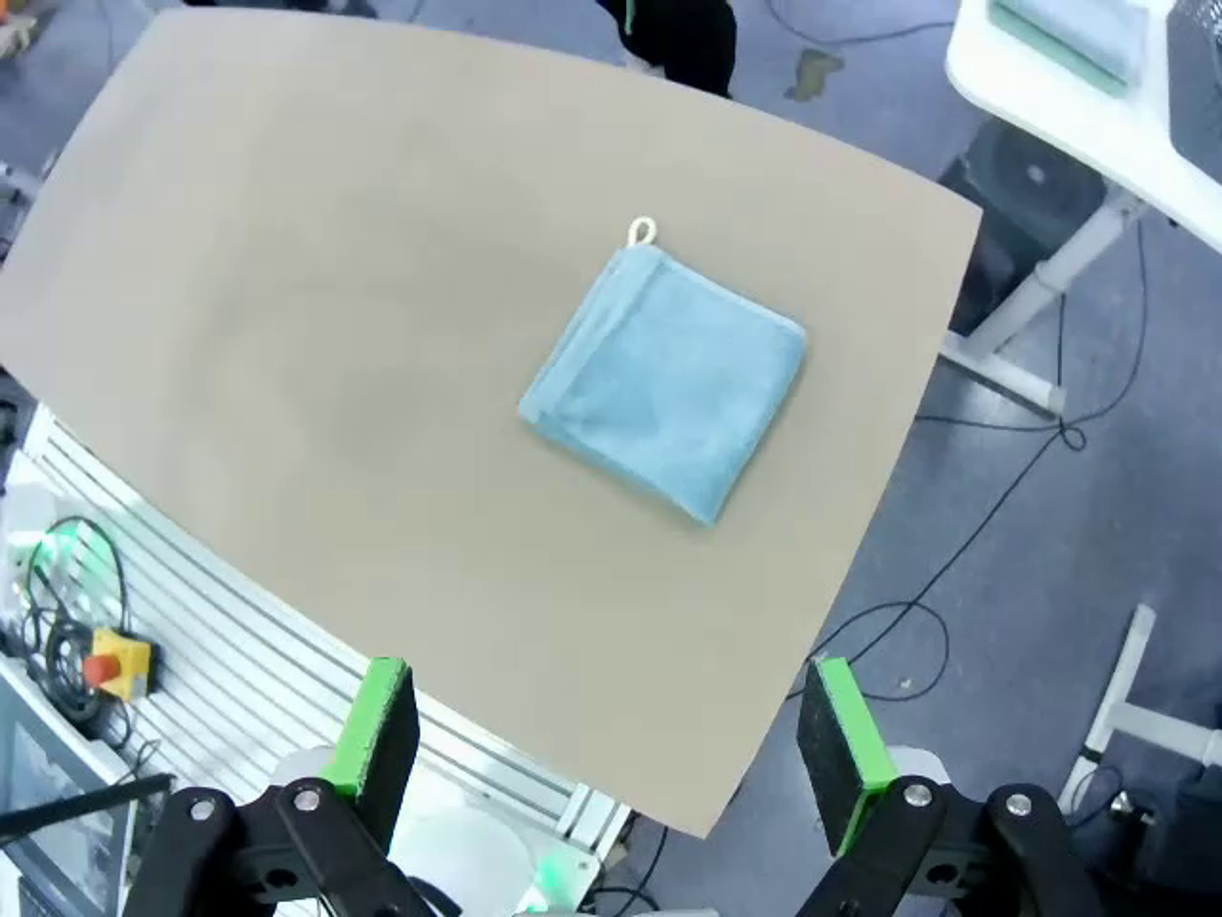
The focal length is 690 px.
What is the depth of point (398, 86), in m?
0.638
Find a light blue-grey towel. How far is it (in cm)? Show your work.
Pixel: (663, 381)
Endpoints: (569, 324), (763, 430)
Size in pixels = sqrt((763 - 569)^2 + (430 - 324)^2) = 221 px
True size: about 18.1 cm
Distance = focal length * true size / size in pixels = 690 * 18.1 / 221 = 56.5 cm
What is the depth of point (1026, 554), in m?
1.314
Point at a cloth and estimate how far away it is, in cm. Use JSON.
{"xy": [1104, 29], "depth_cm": 49.9}
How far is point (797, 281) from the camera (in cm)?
55.2
